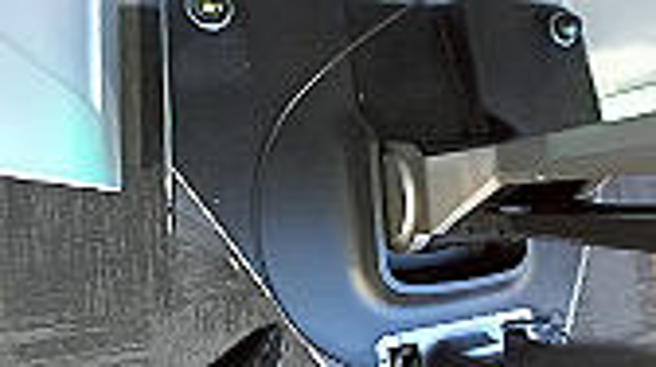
Q: Locate a pale panel and estimate the distance from the camera (cm).
A: <52, 87>, 35.4 cm
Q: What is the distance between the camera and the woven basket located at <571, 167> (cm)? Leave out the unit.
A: no woven basket in view
Q: Give me the depth of point <302, 107>. Measure in cm. Leave out the unit.
A: 43.0
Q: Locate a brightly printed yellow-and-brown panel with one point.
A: not visible
Q: How far back from the lens is point <290, 95> (cm)? Leave out the unit.
A: 42.9
